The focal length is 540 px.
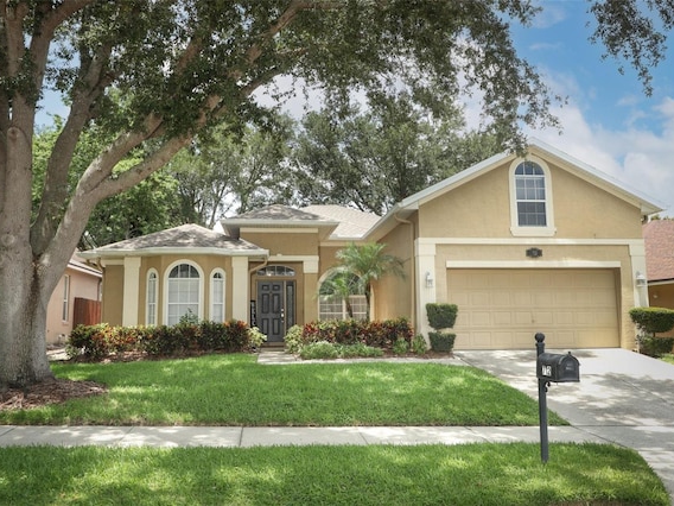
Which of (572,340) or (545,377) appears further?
(572,340)

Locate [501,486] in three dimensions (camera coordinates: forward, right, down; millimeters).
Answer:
(4994, 1526, 2167)

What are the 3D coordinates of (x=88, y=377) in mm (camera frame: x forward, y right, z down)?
(10629, -4970, 2479)

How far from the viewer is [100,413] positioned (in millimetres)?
7685

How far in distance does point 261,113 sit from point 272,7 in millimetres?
2862

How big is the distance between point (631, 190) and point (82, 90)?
14173 millimetres

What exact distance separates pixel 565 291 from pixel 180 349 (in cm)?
1096

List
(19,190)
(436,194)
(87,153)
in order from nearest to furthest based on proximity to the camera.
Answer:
(19,190) < (436,194) < (87,153)

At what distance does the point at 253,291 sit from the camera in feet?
61.6

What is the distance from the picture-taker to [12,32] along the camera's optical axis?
948 cm

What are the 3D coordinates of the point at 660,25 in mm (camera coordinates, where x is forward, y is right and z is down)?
(9657, 5786, -4067)

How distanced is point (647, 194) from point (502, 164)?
13.4 feet

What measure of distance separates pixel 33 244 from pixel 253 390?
4.82m

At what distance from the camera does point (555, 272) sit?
15382 millimetres

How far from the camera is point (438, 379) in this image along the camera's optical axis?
10.2m

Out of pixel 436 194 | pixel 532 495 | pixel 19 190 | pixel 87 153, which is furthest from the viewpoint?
pixel 87 153

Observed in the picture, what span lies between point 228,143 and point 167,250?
15703mm

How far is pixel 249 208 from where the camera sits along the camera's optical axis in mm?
34958

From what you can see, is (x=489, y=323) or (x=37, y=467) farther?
(x=489, y=323)

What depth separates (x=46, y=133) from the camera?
2586 centimetres

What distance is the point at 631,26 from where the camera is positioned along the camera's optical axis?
9.71 meters

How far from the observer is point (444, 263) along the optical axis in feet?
49.1

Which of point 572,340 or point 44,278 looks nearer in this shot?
point 44,278
